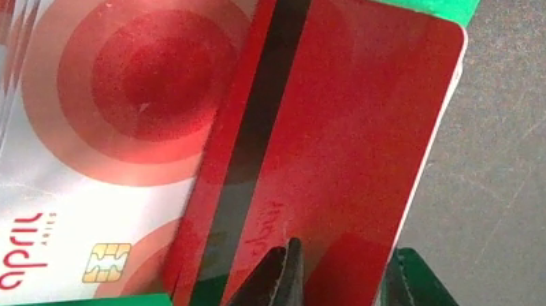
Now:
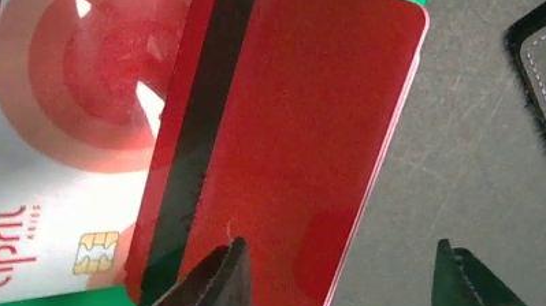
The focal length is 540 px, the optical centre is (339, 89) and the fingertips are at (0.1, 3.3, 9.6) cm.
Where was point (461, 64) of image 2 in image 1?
[525, 84]
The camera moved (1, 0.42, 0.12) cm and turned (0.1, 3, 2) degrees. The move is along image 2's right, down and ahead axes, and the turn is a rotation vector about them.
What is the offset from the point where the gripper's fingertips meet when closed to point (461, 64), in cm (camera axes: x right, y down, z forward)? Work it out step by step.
Same point in image 1: (525, 84)
Lens distortion: small
With the camera's turn undone = (525, 84) rotated by (-0.1, -3, -2) degrees = (494, 79)
Parallax in x = 494 - 461 = 33 px
Pixels from centre = 494 - 339 = 155 px
Depth = (focal length * move right - pixels from centre * move ahead) / parallax = (540 * 1 - 155 * 0.12) / 33 = (540 - 18.6) / 33 = 521.4 / 33 = 15.8 cm
Right of the camera = (x - centre x) * depth / focal length = (461 - 339) * 15.8 / 540 = 3.6 cm
Down from the camera = (y - centre y) * depth / focal length = (64 - 89) * 15.8 / 540 = -0.7 cm
From the fingertips = (right, down, depth) - fingertips = (3.6, -0.7, 15.8) - (0.1, 3.3, 9.6) = (3.5, -4.0, 6.2) cm
Is that point where the fingertips would close? no
